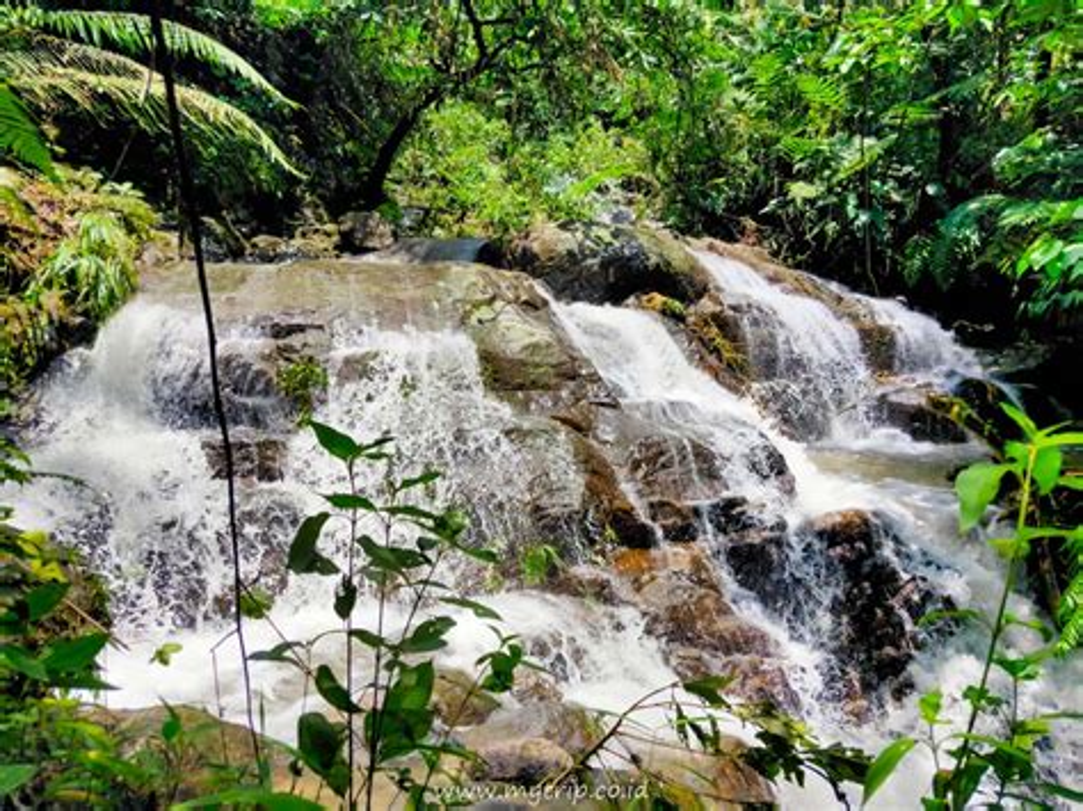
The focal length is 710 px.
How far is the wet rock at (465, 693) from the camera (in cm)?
310.9
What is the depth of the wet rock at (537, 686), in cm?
358.2
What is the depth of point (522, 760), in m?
2.188
